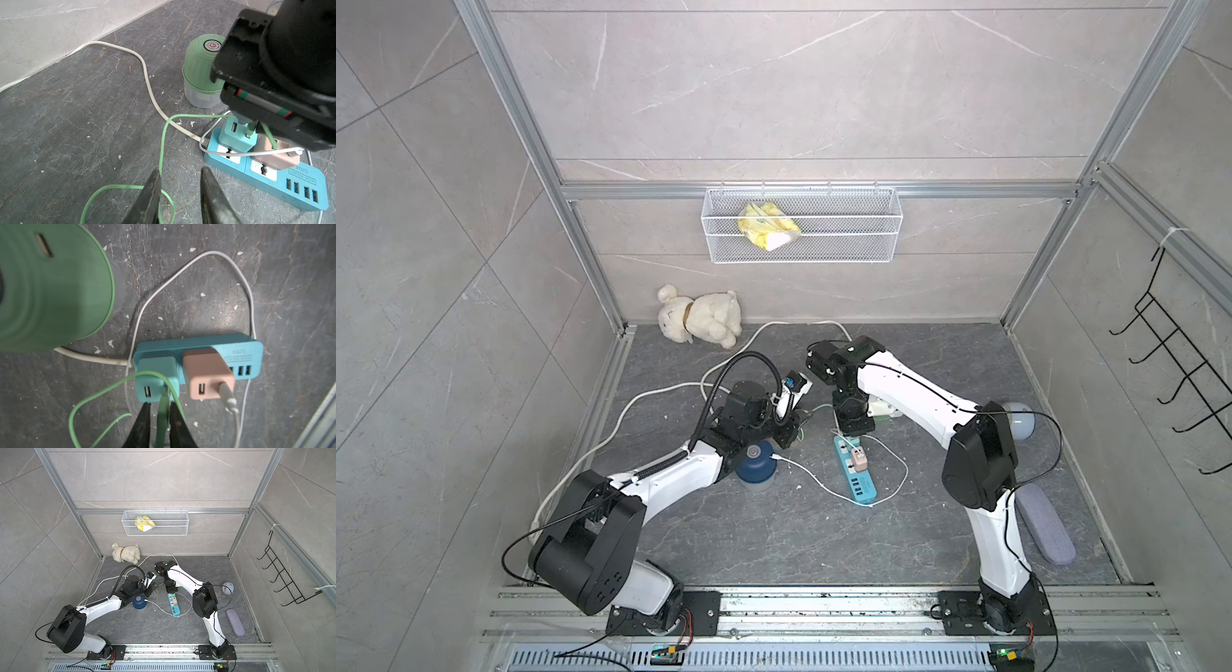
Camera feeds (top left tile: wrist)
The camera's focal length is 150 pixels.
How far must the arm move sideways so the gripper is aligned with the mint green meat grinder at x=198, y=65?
Right: 2.6 centimeters.
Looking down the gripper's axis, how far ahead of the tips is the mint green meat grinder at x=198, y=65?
15.4 centimeters.
